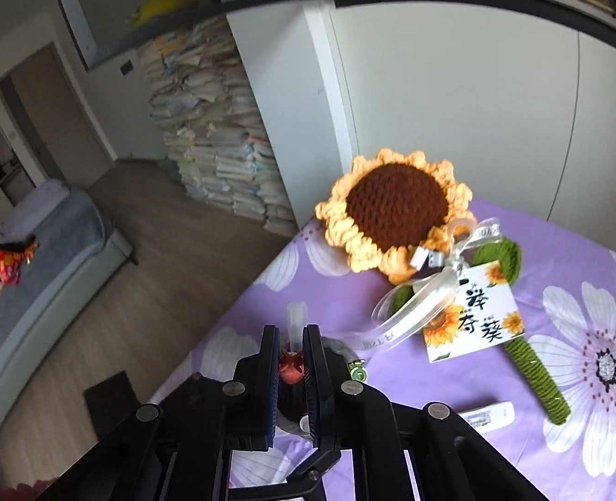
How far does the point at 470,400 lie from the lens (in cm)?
21.0

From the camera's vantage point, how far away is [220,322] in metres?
0.336

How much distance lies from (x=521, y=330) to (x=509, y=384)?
0.180 feet

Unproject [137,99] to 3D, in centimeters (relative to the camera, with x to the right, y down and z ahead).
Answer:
(-133.8, -123.6, 173.8)

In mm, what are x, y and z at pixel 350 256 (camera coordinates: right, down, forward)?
(48, 7, 319)

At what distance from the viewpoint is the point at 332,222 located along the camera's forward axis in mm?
349

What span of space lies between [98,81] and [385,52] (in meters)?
2.943

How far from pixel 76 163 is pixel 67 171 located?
0.148 metres

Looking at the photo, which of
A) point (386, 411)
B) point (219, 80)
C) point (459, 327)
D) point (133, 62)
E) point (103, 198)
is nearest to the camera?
point (386, 411)

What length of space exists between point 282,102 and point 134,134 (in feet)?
7.818

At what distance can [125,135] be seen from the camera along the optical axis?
2.353 metres

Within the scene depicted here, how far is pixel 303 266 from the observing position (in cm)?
37.4

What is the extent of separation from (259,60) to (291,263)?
0.535 meters

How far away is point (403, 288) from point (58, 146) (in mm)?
3910

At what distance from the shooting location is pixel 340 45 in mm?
509

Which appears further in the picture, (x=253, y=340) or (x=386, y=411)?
(x=253, y=340)

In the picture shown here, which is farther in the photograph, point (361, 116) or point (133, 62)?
point (133, 62)

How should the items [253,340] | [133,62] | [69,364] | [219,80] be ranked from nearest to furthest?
[253,340]
[219,80]
[69,364]
[133,62]

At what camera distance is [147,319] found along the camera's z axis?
40.93 inches

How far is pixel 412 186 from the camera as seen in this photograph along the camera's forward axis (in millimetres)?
313

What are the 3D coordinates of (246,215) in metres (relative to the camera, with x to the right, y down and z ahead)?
(-0.301, -0.174, 1.359)

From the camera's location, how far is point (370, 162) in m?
0.402

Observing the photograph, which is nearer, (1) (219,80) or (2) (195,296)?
(1) (219,80)
